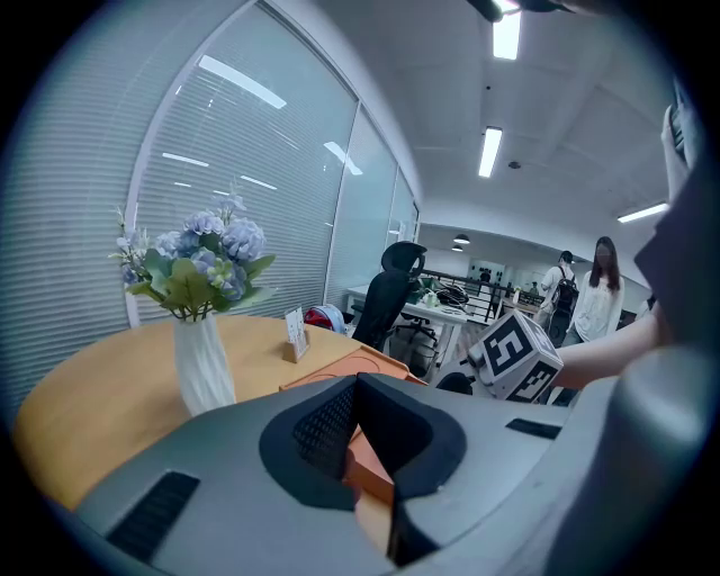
### What's the as-the-crow-flies distance from the spot at (344,401) to the box at (339,368), in centimeters? Roughly is fine.
Around 28 cm

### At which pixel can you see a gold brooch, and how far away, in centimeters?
No gold brooch in view

### If you measured straight from the spot at (333,396) to the spot at (348,365) with a ruler, what would you get, in centimeters? Roughly is fine.
Around 31 cm

